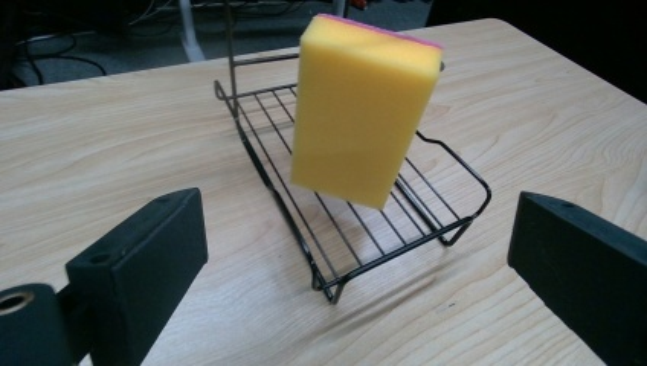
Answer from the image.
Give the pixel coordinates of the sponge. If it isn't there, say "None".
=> 362,107
